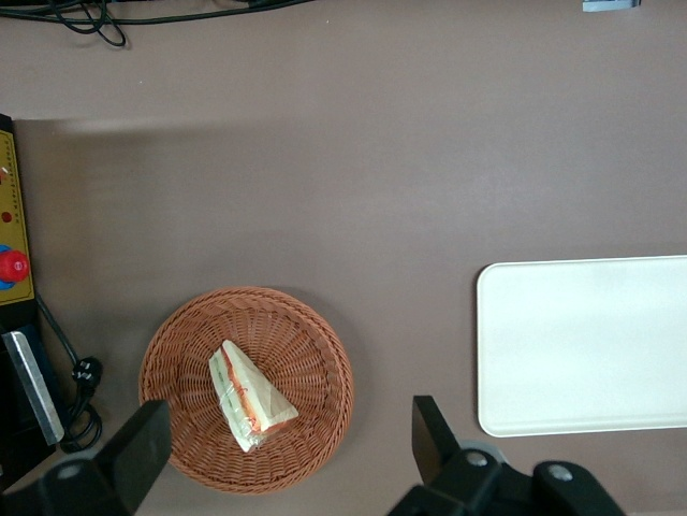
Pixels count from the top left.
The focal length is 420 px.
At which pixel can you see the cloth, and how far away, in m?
I can't tell, because I don't see any cloth.
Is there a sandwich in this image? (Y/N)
Y
